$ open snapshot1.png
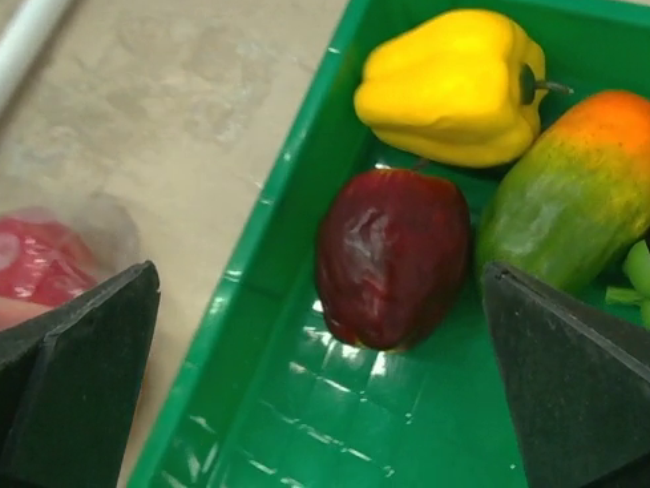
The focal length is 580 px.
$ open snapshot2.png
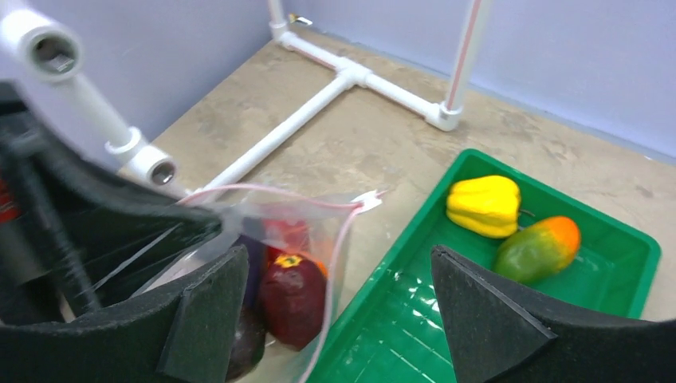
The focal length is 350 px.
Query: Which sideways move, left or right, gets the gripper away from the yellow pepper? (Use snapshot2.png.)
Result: left
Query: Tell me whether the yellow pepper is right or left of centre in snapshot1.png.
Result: right
